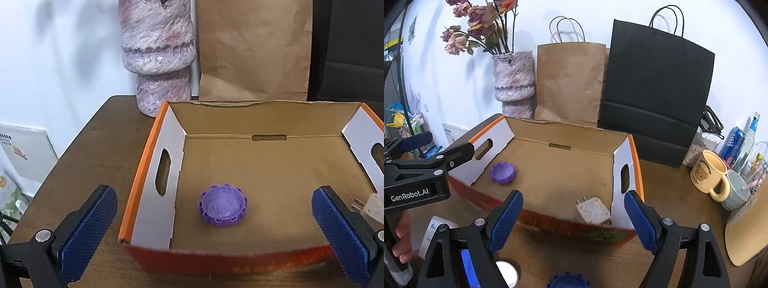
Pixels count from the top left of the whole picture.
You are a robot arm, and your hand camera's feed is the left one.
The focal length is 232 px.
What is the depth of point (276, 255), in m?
0.149
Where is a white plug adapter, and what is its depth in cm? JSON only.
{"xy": [379, 208], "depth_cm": 20.0}
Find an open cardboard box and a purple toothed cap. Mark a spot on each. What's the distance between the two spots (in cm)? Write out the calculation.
Open cardboard box: at (155, 166), depth ≈ 24.3 cm
Purple toothed cap: at (223, 207), depth ≈ 23.5 cm
Gap in the image plane ≈ 8.5 cm
Depth gap = 24.3 − 23.5 = 0.8 cm
Distance = √(gap in the image plane² + depth gap²) = √(8.5² + 0.8²) = 8.5 cm
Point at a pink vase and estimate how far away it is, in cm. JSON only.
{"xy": [157, 45], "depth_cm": 32.7}
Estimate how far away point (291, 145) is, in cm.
34.8
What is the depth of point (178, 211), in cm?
25.1
